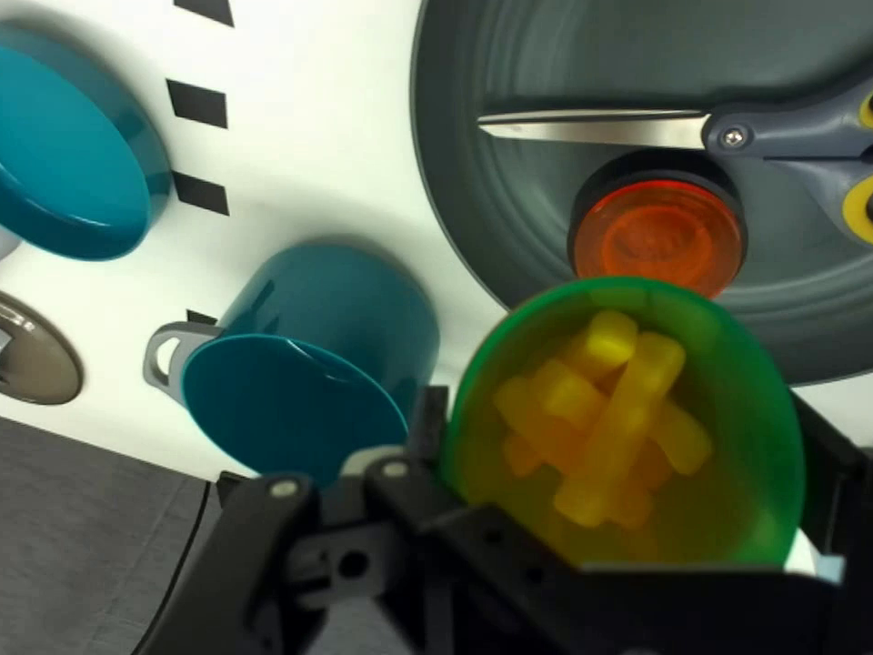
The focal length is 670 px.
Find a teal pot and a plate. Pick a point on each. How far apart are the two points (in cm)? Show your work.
Teal pot: at (369, 290), depth ≈ 31.7 cm
Plate: at (868, 309), depth ≈ 29.2 cm
Offset in the image plane ≈ 22.3 cm
Depth offset = 31.7 - 29.2 = 2.5 cm
Total distance = √(offset in the image plane² + depth offset²) = √(22.3² + 2.5²) = 22.4 cm
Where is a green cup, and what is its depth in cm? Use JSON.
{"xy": [746, 428], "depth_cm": 15.6}
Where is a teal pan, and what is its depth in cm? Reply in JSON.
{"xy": [41, 145], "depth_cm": 33.4}
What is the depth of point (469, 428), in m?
0.15
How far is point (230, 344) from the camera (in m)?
0.33
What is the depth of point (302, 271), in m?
0.32
